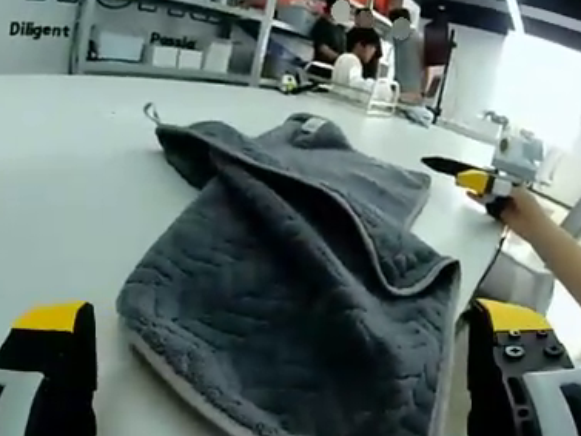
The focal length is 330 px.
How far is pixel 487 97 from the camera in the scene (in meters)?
4.719

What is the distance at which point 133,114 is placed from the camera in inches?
21.08

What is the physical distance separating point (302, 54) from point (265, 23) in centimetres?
127.5

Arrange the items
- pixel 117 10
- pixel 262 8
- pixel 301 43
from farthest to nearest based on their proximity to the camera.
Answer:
pixel 301 43 → pixel 262 8 → pixel 117 10

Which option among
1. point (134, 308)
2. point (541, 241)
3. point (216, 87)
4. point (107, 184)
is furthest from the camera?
point (216, 87)

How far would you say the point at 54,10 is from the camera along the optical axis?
1.653 meters

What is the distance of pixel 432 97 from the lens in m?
2.255

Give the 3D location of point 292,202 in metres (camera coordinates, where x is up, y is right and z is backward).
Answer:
(0.012, 0.001, -0.246)

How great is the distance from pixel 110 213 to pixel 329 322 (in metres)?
0.193

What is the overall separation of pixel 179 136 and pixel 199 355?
0.913ft

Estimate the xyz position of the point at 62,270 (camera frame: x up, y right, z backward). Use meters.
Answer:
(-0.039, -0.143, -0.169)

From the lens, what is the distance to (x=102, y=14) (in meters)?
1.957

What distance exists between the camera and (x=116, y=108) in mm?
554

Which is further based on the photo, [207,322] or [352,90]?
[352,90]

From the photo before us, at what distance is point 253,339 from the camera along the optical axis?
0.520ft

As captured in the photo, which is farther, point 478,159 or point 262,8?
point 262,8

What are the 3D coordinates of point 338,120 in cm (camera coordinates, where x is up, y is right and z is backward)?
(30.2, 15.2, -98.8)

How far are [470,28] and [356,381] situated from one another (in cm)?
665.0

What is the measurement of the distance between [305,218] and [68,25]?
2.796m

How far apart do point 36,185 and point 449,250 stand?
1.397ft

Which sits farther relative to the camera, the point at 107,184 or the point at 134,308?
the point at 107,184

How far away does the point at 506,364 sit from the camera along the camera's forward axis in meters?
0.072

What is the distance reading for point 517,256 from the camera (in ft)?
2.547
